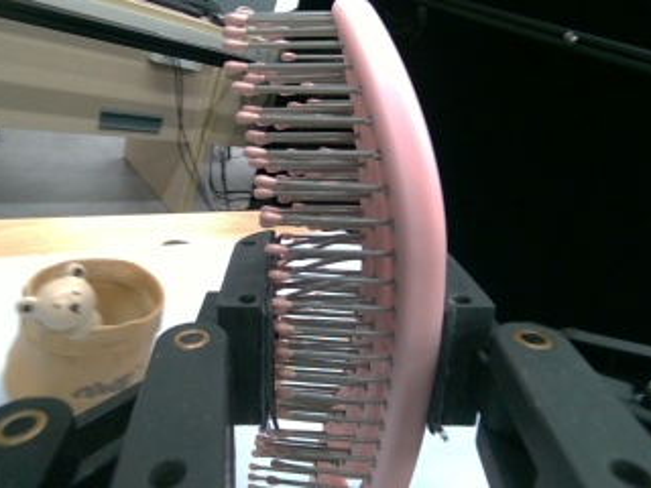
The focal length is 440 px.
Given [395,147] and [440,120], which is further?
[440,120]

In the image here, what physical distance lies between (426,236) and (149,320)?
8.34 inches

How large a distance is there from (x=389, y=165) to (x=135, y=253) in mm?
402

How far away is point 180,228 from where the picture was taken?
0.53 m

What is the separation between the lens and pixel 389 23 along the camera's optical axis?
55.91 inches

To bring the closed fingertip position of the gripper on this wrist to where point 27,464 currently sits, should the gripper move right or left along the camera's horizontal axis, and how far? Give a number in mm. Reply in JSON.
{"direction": "left", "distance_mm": 35}

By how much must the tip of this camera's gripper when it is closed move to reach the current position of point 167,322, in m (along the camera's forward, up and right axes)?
(0.244, -0.058, -0.132)

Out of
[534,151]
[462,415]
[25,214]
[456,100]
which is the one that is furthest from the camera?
[25,214]

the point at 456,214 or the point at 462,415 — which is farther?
the point at 456,214

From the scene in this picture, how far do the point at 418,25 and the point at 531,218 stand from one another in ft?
2.25

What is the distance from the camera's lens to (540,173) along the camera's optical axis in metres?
1.15

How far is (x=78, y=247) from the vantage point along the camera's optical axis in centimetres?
41.2

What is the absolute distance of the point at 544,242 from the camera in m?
1.17

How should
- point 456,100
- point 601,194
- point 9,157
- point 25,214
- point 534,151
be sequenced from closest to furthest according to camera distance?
point 601,194 < point 534,151 < point 456,100 < point 25,214 < point 9,157

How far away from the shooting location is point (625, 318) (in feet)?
3.46

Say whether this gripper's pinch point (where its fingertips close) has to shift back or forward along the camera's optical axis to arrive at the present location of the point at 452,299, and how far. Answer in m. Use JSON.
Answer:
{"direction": "back", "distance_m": 0.031}

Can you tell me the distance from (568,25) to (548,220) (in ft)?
1.48

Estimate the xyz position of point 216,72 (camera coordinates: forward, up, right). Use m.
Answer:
(1.521, 0.604, -0.383)

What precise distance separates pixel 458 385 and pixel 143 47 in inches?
44.74

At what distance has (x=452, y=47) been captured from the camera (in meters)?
1.30

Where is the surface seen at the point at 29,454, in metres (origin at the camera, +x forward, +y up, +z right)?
(0.051, -0.026, -0.036)

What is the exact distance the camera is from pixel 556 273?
1.15 metres

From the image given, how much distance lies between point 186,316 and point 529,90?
1079 millimetres

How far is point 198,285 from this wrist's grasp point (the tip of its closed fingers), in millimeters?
329

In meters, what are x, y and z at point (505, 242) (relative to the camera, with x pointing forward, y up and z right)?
(1.245, 0.003, 0.487)

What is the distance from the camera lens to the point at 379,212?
0.271 feet

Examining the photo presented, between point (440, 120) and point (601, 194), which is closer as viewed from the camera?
point (601, 194)
